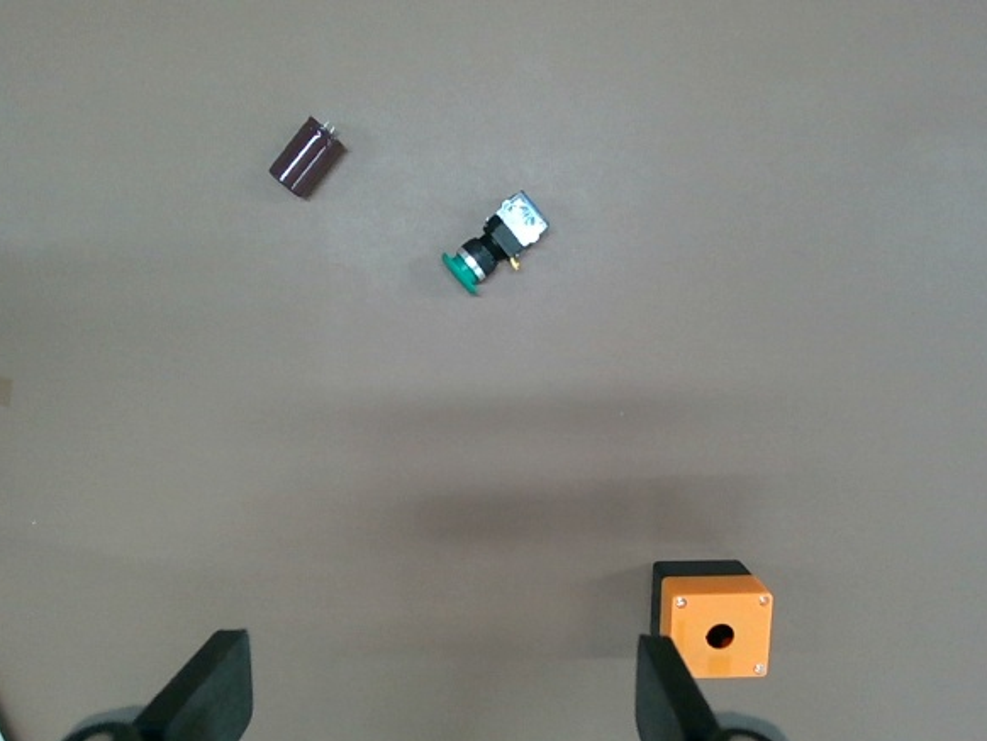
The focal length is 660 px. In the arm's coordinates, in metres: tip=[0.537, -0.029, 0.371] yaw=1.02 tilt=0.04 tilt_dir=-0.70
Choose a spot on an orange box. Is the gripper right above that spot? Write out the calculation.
Orange box: pixel (709, 602)
Where the gripper would land: (477, 410)
Offset right in the picture ~ 0.175 m
Offset up in the picture ~ -0.142 m
Picture right, in the arm's axes = (cos(yaw), sin(yaw)) = (cos(1.02), sin(1.02)) = (0.523, 0.852)
Picture up, in the arm's axes = (-sin(yaw), cos(yaw)) = (-0.852, 0.523)
Move = offset right * picture right + offset up * picture up = 0.175 * (0.523, 0.852) + (-0.142) * (-0.852, 0.523) = (0.213, 0.075) m
New position = tip + move = (0.537, -0.029) + (0.213, 0.075) = (0.750, 0.046) m
Distance to move = sqrt(0.213**2 + 0.075**2) = 0.226 m
Lined up (within 0.02 m)? 0.226 >= 0.02, so no
